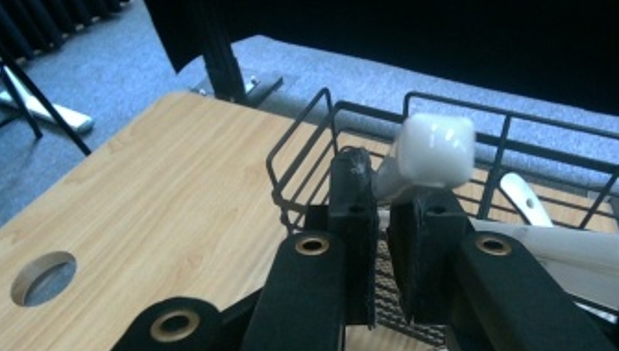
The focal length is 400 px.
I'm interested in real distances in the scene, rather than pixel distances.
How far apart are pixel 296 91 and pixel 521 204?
137.1 centimetres

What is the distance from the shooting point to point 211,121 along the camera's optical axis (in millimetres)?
459

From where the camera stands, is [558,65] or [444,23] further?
[444,23]

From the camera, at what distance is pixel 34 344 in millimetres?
307

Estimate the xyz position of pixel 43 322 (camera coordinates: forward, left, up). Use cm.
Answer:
(31.8, 19.9, -11.1)

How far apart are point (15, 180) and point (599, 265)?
5.401ft

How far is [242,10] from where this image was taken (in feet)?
4.551

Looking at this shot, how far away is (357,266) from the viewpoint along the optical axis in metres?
0.080

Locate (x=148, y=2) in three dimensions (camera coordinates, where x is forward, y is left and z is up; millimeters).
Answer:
(1221, 474, 513)

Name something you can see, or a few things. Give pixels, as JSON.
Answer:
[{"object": "wire basket", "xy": [315, 130]}]

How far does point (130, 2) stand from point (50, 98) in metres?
0.847

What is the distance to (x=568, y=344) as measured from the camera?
4.9cm

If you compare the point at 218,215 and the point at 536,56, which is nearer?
the point at 218,215

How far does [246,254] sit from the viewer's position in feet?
1.096

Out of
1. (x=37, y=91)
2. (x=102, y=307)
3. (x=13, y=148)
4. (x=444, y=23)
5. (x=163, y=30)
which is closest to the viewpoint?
(x=102, y=307)

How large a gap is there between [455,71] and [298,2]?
551mm

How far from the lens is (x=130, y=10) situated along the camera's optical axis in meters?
2.184

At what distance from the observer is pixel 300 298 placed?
0.061 m
